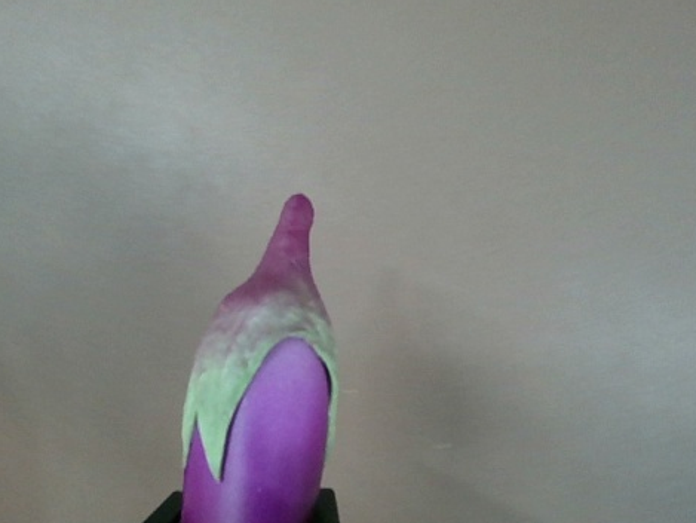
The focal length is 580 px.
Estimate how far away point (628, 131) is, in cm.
22.8
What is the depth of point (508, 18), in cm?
23.3
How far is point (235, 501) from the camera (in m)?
0.118
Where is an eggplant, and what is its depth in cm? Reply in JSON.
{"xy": [260, 401], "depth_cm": 11.7}
